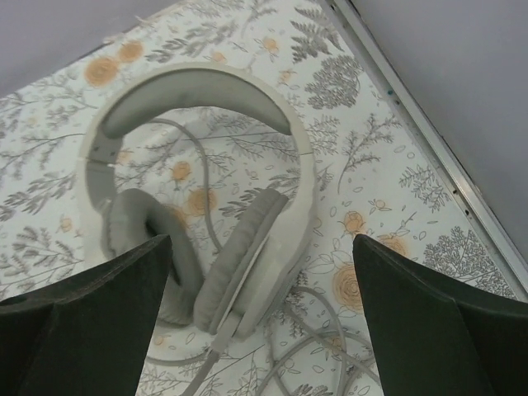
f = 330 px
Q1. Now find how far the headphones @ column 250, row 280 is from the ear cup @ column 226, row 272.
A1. 1.6 centimeters

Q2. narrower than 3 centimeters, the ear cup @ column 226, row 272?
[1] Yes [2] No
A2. [1]

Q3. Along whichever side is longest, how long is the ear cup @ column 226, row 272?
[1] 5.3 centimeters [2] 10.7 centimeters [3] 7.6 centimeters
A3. [2]

